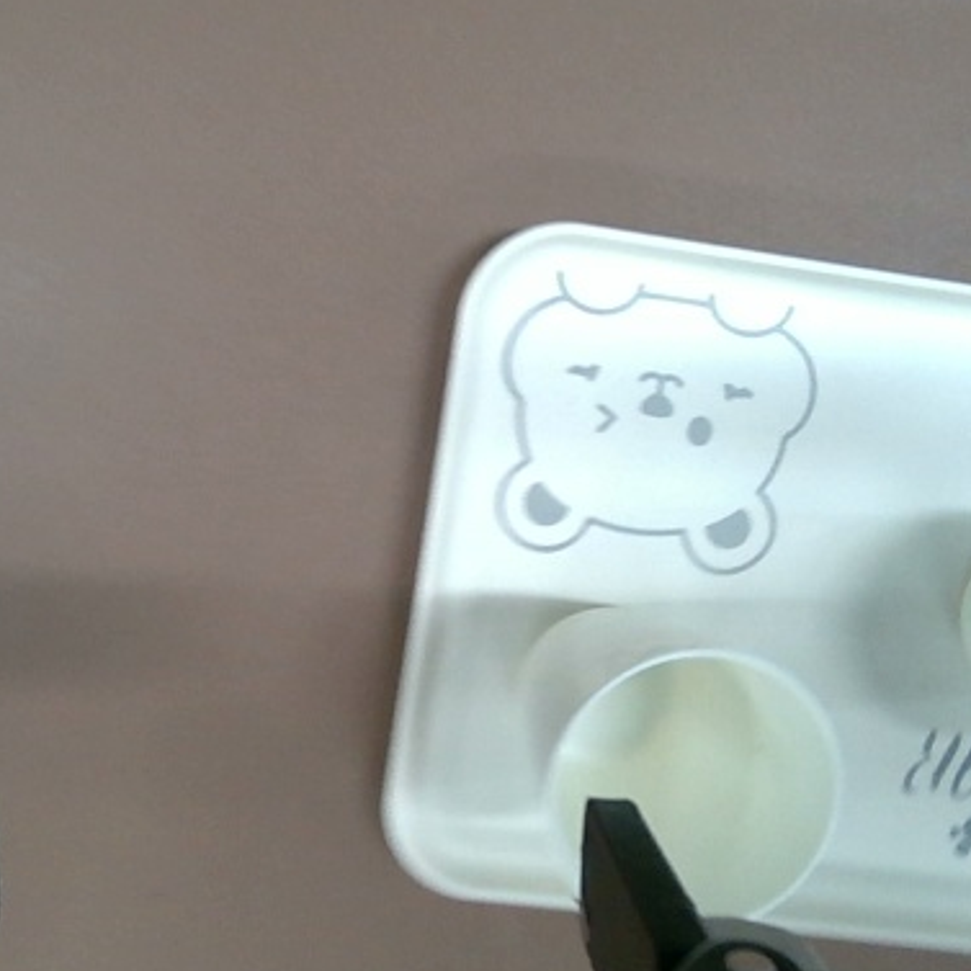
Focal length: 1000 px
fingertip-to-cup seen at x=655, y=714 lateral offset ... Right by 11.2 cm
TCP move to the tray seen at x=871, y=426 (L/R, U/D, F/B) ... Right by 18.2 cm; up by 6.4 cm; forward by 17.0 cm
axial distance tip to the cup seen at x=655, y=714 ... 16.7 cm
